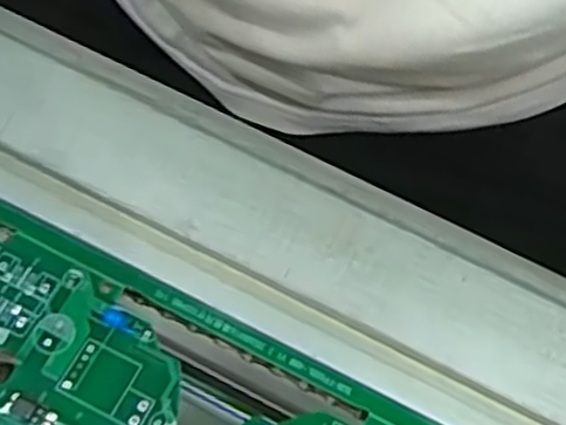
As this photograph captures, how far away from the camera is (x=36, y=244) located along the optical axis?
22.5 centimetres

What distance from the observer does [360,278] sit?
20.4 cm

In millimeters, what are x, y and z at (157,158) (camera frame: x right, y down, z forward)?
(-33, -15, 219)

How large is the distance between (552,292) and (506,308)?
0.53 inches

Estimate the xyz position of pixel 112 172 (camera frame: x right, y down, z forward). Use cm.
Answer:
(-4.4, -1.1, 21.9)

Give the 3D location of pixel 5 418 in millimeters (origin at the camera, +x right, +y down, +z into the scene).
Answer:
(-67, 50, 208)

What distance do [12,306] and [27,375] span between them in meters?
0.02

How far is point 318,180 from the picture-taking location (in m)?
0.21

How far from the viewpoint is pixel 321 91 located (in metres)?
0.36

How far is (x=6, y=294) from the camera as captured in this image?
22.0cm

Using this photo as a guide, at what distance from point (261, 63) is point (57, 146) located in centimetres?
15.0

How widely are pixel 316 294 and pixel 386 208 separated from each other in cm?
3.0

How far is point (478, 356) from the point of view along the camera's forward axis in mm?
194

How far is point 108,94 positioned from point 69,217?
35 millimetres

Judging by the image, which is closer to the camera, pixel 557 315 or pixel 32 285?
pixel 557 315

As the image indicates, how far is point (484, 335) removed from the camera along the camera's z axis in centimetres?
19.6

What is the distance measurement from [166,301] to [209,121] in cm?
4.9

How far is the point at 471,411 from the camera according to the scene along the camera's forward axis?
19.9cm

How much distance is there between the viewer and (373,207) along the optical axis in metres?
0.21

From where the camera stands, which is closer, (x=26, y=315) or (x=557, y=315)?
(x=557, y=315)
